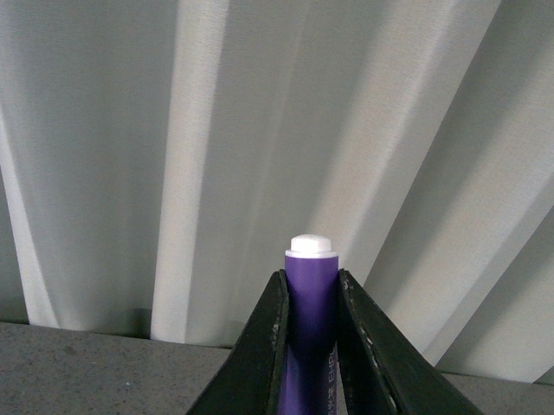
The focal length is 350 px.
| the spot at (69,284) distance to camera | 36.6 centimeters. |
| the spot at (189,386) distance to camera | 38.0 centimeters. |
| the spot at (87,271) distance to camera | 37.0 centimeters. |
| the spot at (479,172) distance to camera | 33.6 centimeters. |
